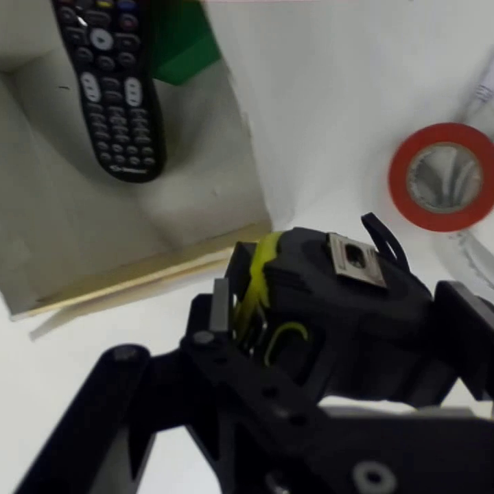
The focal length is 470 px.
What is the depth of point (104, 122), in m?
0.299
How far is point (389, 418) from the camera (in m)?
0.088
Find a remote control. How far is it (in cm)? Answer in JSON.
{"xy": [103, 25], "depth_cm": 24.1}
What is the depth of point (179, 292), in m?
0.373
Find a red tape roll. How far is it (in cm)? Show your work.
Pixel: (442, 134)
Edge pixels: (446, 123), (446, 231)
Apparent size = 231 − 123 = 108 px
Real size ≈ 6.6 cm
Distance from the camera = focal length × real size ÷ apparent size = 470 × 6.6 ÷ 108 = 28.7 cm
